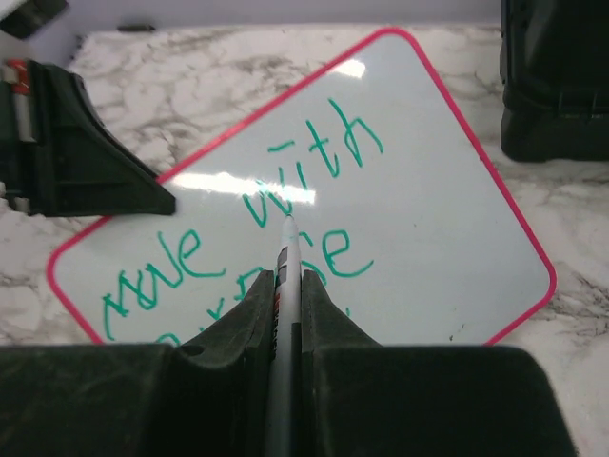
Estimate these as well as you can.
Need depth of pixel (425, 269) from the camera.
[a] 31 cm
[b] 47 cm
a
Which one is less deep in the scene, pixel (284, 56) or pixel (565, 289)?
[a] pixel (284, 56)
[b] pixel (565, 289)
b
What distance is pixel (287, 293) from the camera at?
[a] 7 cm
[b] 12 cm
b
